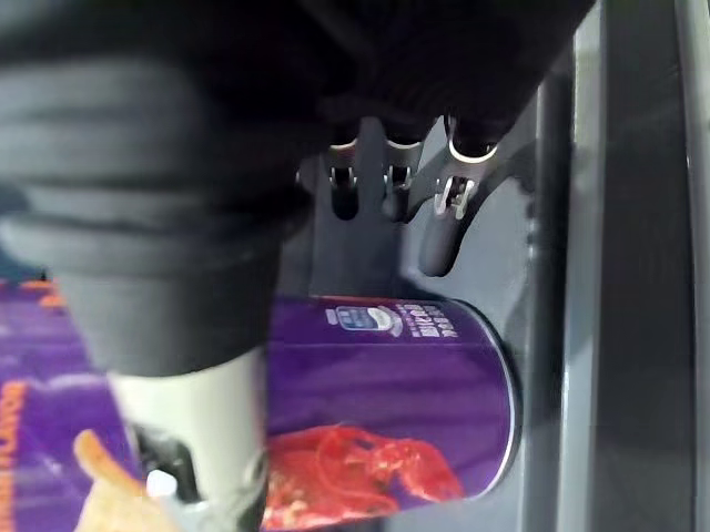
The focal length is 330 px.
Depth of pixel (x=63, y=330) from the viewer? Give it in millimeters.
88 mm
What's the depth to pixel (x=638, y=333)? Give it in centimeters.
11.6 cm
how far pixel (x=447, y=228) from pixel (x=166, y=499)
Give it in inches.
5.1 in
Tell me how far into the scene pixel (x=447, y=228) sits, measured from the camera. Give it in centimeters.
14.6 cm
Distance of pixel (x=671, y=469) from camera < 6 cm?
no
